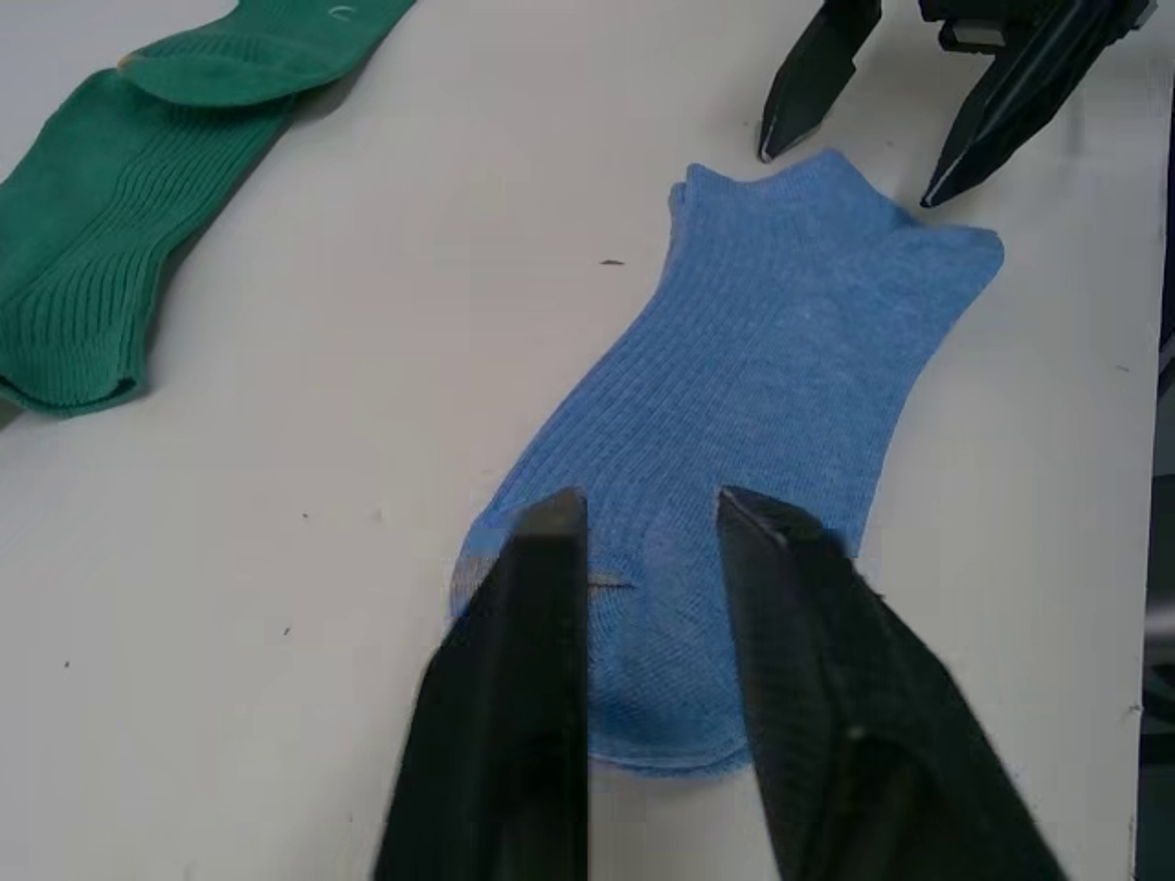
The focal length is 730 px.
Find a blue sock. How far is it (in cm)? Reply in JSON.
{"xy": [768, 366], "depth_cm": 19.6}
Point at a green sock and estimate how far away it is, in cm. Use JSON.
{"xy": [270, 50], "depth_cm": 29.9}
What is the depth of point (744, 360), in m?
0.198
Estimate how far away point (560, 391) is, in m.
0.198
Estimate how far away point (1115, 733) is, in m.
0.144
